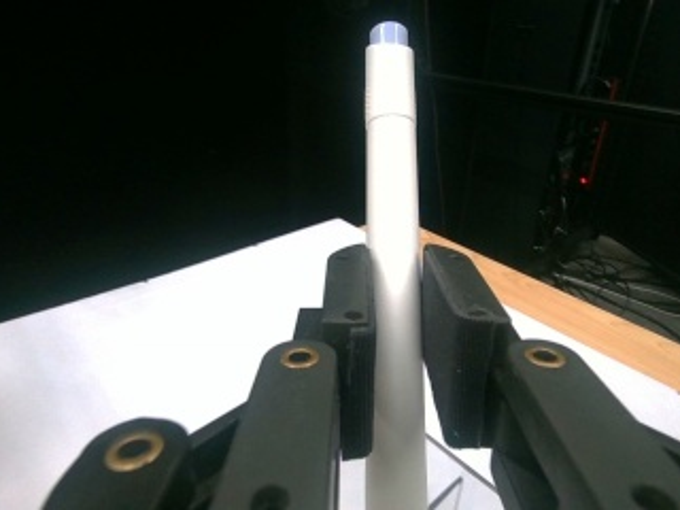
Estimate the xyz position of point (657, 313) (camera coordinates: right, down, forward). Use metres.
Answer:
(1.147, 0.211, 1.642)

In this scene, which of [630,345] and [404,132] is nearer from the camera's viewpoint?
[404,132]

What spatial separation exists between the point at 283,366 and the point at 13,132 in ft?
2.38

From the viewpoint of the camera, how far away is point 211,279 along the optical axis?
0.47 meters

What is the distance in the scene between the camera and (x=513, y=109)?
148.1 cm

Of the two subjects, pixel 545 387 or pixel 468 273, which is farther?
pixel 468 273

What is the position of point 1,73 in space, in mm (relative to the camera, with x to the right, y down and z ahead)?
(-434, -233, 593)

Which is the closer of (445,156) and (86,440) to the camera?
(86,440)

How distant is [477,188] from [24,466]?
5.122ft

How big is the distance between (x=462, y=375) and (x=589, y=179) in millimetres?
2066

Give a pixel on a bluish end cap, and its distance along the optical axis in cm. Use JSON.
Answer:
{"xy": [385, 35], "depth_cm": 11.2}

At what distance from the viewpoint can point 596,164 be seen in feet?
5.97

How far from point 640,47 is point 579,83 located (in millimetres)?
284

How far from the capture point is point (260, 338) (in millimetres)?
392

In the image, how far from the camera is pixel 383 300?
3.76 inches

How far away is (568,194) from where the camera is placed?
1.79 metres

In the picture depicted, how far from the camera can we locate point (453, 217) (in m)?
1.65

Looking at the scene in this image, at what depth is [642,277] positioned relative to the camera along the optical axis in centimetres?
180.4
